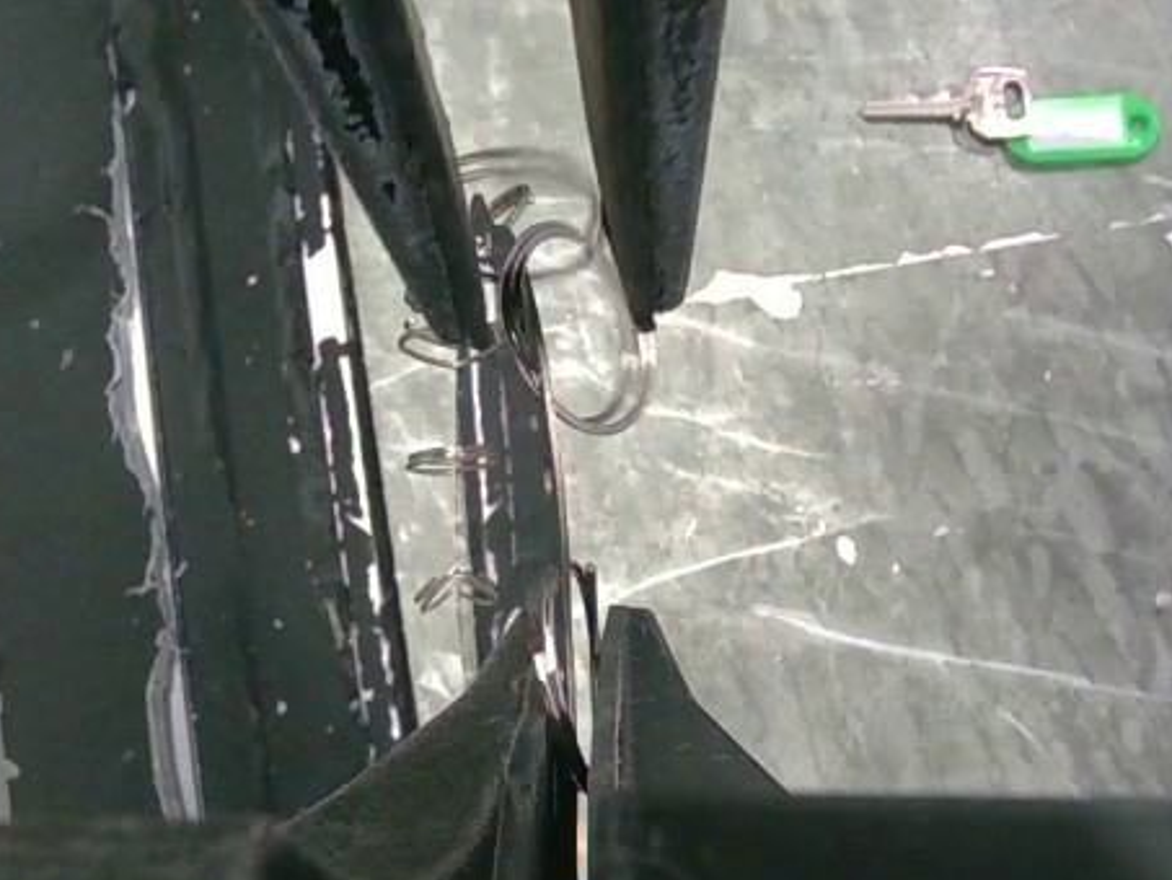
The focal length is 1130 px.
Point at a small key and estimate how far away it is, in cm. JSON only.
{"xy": [987, 107], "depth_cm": 35.0}
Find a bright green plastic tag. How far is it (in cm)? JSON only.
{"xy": [1087, 130], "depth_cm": 34.6}
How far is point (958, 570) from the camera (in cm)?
33.2
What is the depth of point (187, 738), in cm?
32.5
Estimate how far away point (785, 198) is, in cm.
34.9
